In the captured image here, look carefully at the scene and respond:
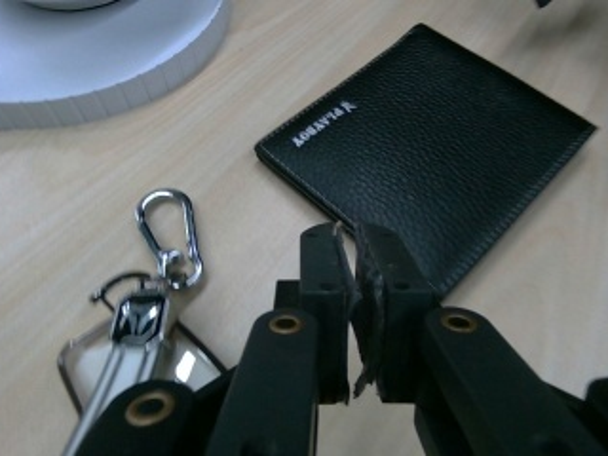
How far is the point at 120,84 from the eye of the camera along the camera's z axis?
0.599ft

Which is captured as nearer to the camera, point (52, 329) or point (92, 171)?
point (52, 329)

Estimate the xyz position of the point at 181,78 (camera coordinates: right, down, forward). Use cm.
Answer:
(-6.0, -7.3, 20.3)

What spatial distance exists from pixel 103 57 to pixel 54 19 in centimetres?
4.2

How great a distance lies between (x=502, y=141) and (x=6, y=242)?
0.658ft

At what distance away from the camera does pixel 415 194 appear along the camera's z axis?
0.513 feet

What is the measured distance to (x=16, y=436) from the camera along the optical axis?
12.5 centimetres

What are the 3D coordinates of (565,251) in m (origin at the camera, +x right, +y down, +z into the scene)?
(0.104, 0.009, 0.161)

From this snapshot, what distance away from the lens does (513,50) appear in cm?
22.5

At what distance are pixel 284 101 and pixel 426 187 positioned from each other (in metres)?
0.08

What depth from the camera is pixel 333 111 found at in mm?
178

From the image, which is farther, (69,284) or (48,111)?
(48,111)

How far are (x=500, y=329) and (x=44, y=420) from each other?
5.98 inches

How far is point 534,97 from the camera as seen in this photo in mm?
182

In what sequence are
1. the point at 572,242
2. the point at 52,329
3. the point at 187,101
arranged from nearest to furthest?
the point at 52,329 → the point at 572,242 → the point at 187,101

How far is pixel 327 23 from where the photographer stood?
232 millimetres

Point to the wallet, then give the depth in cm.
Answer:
(428,143), 16.8 cm

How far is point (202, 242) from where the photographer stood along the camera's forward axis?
0.523ft

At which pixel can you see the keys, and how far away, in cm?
[147,322], 12.6 cm
